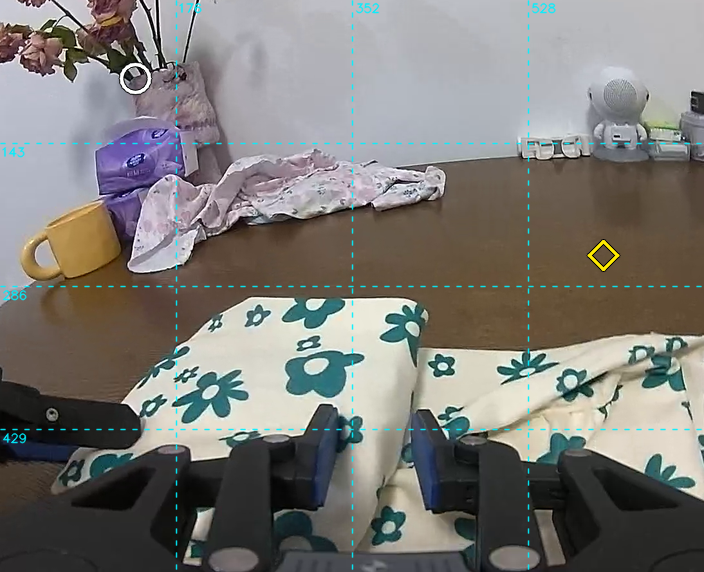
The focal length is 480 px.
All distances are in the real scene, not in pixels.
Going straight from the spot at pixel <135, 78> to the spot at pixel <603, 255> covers 724 millimetres.
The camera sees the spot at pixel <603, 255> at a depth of 332 millimetres.
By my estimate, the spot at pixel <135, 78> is 680 millimetres from the camera.
